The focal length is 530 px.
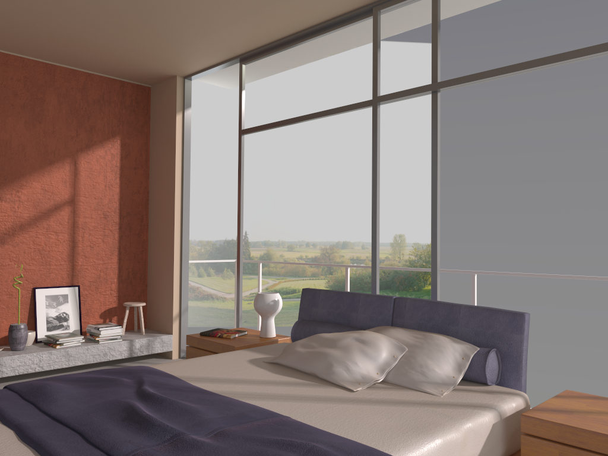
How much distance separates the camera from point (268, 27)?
15.0ft

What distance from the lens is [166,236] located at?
5956 millimetres

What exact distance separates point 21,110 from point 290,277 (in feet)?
59.2

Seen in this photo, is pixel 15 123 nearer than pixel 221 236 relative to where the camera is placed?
Yes

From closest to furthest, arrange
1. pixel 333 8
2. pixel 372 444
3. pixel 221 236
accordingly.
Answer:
pixel 372 444
pixel 333 8
pixel 221 236

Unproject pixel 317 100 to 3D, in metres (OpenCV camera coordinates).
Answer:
(0.59, -5.64, 23.21)

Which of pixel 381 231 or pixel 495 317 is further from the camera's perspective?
pixel 381 231

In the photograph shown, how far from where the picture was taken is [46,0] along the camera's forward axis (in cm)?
409

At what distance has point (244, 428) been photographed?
1997 millimetres

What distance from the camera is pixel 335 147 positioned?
76.2 feet

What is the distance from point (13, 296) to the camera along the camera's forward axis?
205 inches

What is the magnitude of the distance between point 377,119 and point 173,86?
2.89 metres

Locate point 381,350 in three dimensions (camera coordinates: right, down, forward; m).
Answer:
(0.42, 0.66, 2.84)

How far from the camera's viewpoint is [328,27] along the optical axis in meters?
4.46

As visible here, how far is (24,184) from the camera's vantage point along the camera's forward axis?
5291 mm

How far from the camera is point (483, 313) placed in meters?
2.94

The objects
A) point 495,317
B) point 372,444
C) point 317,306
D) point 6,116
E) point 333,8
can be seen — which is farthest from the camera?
point 6,116

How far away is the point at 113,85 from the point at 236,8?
2417 mm

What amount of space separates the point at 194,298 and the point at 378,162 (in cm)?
1949

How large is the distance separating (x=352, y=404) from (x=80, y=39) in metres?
4.22

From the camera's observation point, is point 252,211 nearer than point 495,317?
No

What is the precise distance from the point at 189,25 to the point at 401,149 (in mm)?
19808

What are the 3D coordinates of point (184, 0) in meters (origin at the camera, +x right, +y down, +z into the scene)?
(-0.92, -1.75, 4.07)
